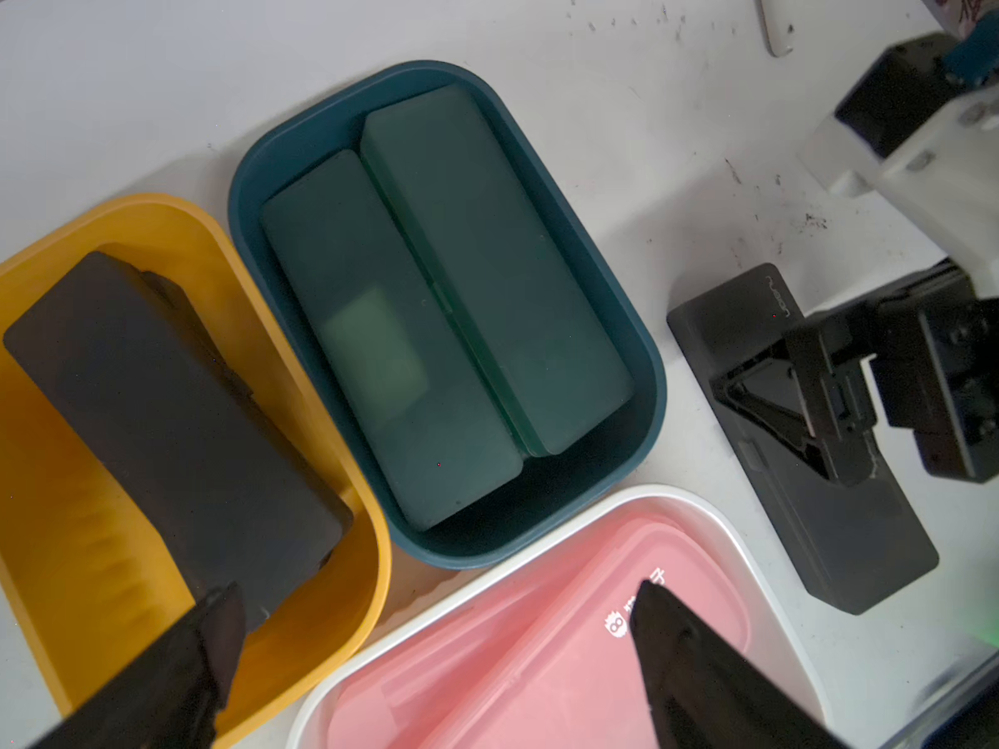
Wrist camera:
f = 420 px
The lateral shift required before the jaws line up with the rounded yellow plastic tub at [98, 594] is 18.0 cm to the left.
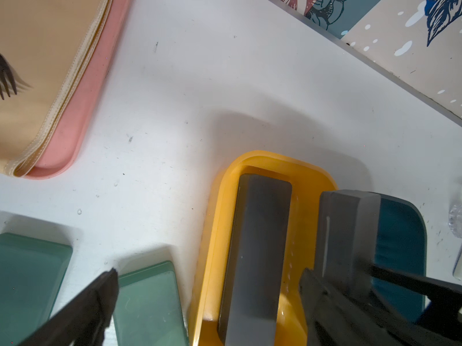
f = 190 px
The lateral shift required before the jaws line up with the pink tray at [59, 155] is 16.0 cm to the left.
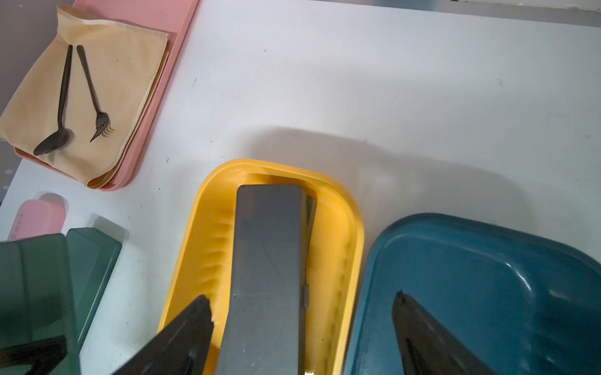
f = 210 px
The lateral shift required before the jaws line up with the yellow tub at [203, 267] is 10.5 cm to the left.
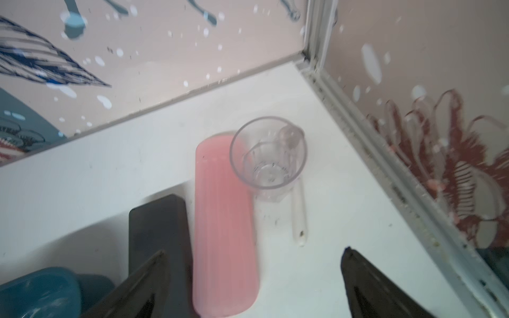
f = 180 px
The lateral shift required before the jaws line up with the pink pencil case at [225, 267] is 3.8 cm to the left.
